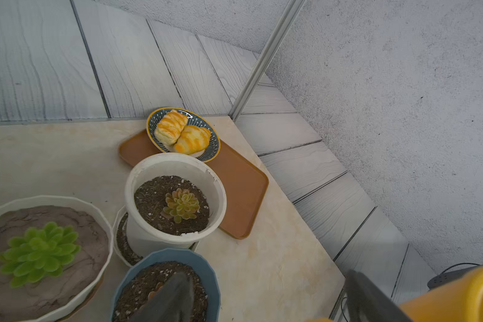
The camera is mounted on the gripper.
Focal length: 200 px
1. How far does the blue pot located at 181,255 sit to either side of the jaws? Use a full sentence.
The left-right offset of the blue pot located at 181,255 with respect to the end effector is 128 millimeters to the left.
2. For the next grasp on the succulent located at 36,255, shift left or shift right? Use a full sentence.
From the hand's current position, the succulent located at 36,255 is to the left.
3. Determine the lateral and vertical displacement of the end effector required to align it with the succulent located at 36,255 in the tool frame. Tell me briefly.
Move 248 millimeters to the left and 99 millimeters down.
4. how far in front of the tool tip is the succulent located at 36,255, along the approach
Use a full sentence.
For the fingertips to be even with the succulent located at 36,255, the arm must advance 95 millimeters.
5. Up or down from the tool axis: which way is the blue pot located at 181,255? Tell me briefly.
Shift down.
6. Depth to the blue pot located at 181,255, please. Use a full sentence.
The camera's distance to the blue pot located at 181,255 comes out to 321 millimeters.
